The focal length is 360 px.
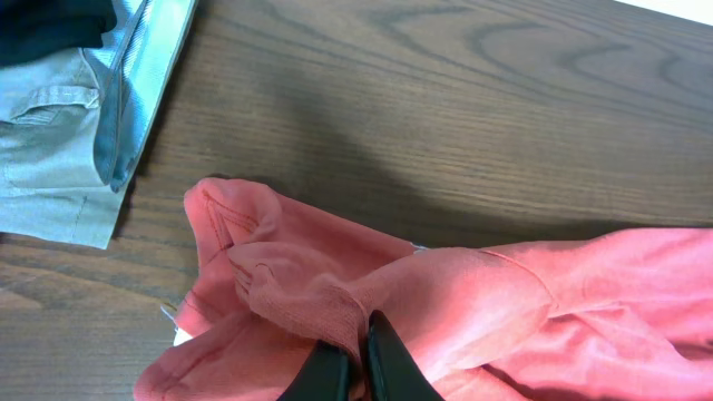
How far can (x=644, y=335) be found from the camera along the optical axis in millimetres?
278

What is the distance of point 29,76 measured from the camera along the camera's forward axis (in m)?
0.184

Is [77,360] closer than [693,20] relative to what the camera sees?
Yes

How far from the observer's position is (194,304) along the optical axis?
208 millimetres

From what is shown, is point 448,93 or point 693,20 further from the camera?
point 693,20

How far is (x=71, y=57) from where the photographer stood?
0.188m

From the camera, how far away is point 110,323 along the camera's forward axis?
0.205m

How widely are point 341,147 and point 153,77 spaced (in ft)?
0.427

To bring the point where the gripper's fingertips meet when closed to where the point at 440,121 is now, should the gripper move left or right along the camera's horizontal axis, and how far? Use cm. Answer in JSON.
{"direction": "right", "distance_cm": 7.0}

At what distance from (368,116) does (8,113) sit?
0.698ft

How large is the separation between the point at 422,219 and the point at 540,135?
15.1 cm

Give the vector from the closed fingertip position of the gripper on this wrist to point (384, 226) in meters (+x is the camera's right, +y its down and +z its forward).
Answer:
(0.020, -0.015, 0.170)

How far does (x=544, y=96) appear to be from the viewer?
34.7 centimetres

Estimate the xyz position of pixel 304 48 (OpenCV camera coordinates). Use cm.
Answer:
(-4.4, -12.4, 29.1)

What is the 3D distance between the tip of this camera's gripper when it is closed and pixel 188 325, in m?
0.153

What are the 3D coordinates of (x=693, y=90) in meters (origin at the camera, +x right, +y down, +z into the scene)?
(0.383, -0.127, 0.411)

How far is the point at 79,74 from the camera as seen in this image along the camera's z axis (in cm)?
18.6

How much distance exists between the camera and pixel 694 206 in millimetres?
358

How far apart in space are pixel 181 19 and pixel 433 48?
0.683 ft

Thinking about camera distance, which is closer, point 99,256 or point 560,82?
point 99,256

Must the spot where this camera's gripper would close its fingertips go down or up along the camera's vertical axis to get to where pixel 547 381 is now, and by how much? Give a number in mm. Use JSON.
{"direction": "down", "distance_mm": 96}

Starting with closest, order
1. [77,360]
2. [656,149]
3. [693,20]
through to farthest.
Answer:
[77,360]
[656,149]
[693,20]

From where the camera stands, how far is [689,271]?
303 millimetres

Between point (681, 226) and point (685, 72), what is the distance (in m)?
0.201

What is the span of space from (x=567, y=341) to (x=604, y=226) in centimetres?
11.8

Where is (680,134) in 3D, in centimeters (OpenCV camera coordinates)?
(34.4, -7.2, 38.3)

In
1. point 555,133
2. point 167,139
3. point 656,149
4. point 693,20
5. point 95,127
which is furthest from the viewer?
point 693,20
